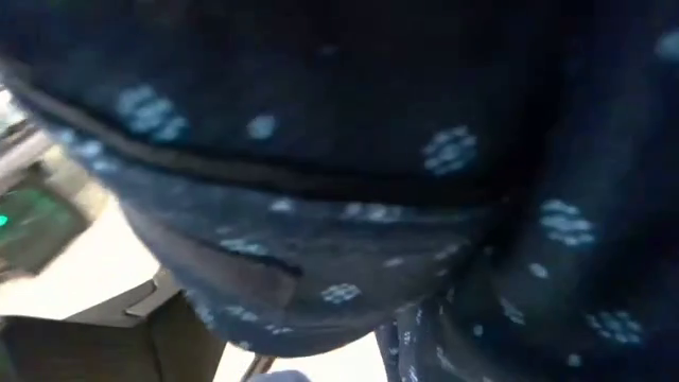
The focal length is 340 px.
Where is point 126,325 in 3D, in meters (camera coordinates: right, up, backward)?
(-0.035, -0.022, -0.056)

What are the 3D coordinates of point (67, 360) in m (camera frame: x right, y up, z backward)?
(-0.034, -0.021, -0.042)

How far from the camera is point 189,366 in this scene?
0.070 meters

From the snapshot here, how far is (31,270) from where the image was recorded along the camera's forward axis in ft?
7.178

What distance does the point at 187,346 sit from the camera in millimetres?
69

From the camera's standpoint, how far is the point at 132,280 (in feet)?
6.164

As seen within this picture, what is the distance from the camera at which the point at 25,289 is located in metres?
2.101

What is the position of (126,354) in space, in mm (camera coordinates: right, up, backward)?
(-33, -24, -52)

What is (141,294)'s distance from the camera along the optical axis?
0.069m

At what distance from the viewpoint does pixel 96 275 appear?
6.540 ft

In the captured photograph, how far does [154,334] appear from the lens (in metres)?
0.058

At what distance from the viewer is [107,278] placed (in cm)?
194.9
